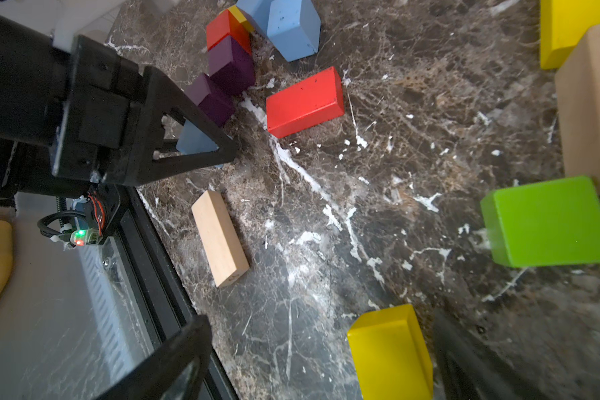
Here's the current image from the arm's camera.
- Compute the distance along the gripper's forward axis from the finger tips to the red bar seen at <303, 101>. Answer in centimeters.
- about 11.5 centimeters
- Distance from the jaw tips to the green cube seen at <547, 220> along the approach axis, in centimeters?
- about 1.1 centimeters
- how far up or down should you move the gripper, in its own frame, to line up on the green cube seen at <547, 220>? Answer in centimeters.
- up 4.2 centimeters
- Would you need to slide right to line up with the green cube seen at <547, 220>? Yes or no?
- yes
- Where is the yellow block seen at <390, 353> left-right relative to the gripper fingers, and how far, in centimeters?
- right 3.1 centimeters
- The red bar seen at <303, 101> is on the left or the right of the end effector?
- left
